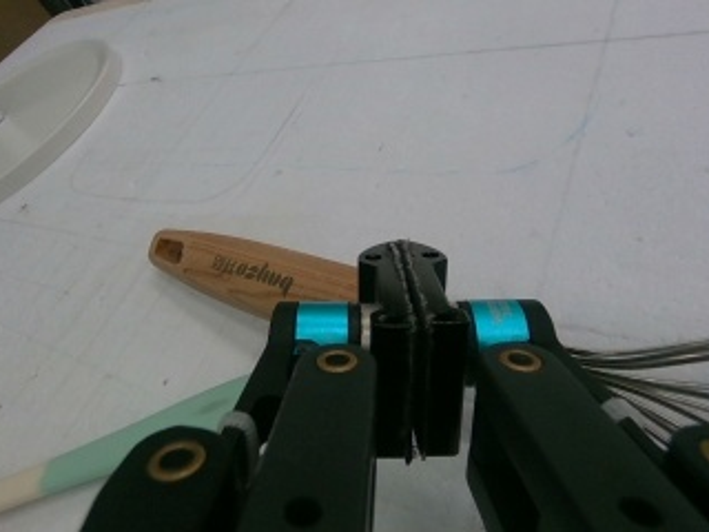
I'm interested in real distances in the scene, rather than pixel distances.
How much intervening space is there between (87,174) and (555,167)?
10.01 inches

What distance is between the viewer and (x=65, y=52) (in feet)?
1.324

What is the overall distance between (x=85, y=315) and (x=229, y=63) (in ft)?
0.586

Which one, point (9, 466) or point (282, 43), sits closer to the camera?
point (9, 466)

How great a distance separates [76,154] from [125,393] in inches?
7.96

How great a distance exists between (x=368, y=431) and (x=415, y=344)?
0.081ft

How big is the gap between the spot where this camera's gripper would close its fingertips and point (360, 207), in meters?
0.072

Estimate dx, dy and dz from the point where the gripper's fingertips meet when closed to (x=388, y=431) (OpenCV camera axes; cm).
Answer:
(-0.2, 2.1, -3.2)

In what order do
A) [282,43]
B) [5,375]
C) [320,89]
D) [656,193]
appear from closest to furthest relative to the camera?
[656,193] → [5,375] → [320,89] → [282,43]

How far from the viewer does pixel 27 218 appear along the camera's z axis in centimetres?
27.5

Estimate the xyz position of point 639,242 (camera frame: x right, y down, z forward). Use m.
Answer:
(0.077, -0.006, 0.131)

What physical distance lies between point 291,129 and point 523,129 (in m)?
0.106

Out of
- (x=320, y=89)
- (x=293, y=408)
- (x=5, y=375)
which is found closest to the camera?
(x=293, y=408)

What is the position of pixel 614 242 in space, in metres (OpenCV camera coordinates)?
(0.072, -0.006, 0.134)

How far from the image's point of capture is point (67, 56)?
392 millimetres

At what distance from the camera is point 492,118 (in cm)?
18.0

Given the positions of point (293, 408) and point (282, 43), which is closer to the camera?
point (293, 408)

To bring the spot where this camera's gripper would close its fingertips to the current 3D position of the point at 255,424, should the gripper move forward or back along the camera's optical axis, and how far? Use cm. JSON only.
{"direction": "back", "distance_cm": 4.1}

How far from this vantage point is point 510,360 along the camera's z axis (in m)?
0.071

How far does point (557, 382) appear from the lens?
65mm

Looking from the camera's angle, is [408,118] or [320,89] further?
[320,89]

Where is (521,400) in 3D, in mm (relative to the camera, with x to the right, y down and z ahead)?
(21, 17, 61)

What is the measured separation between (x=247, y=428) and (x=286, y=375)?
0.013 meters

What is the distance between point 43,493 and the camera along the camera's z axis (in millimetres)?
149

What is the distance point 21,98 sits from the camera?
373 millimetres

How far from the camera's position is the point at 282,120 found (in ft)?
0.765

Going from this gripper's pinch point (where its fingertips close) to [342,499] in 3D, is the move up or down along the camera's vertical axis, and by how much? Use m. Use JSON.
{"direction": "down", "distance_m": 0.016}
